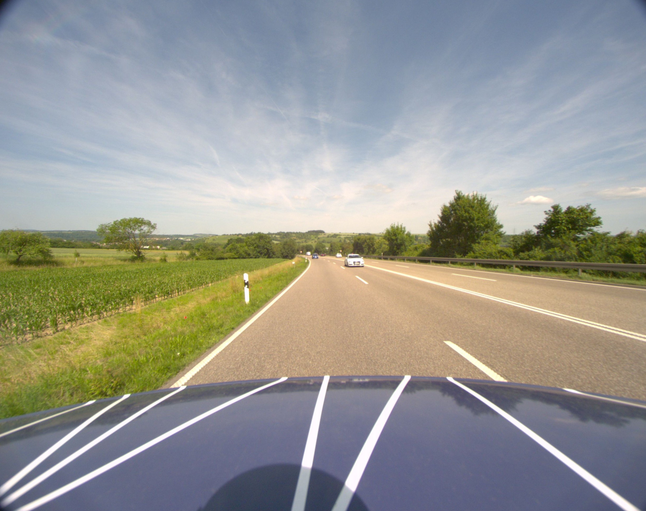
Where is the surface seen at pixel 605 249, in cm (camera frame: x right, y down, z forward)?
(1541, -30, 1271)

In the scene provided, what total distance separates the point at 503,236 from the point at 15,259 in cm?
6885

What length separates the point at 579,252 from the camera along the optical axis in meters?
13.8

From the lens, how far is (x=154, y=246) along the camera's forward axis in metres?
61.1

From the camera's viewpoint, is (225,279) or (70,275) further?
(70,275)

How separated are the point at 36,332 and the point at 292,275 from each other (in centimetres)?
1166

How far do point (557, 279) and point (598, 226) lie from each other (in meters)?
6.16

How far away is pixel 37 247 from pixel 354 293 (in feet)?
178

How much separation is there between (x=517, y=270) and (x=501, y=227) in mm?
11460

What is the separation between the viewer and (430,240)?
32950mm

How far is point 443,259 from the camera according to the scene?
24695mm

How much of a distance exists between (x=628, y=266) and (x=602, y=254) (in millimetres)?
1625

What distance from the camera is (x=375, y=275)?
1690 cm

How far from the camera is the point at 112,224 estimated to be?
5723 centimetres

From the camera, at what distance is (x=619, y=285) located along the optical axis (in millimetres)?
9491

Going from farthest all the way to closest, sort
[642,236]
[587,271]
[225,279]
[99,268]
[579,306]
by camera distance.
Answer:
[99,268], [225,279], [642,236], [587,271], [579,306]

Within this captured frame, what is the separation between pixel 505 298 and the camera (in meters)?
8.03

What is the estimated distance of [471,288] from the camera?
10243mm

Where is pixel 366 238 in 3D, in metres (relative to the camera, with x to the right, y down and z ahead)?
(13.63, -5.22, 73.76)

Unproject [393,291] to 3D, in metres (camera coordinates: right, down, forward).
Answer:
(3.02, 1.52, 10.17)

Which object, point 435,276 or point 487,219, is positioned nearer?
point 435,276

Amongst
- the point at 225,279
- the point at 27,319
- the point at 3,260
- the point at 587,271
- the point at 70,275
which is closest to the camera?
the point at 27,319

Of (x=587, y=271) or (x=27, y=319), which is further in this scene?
(x=587, y=271)
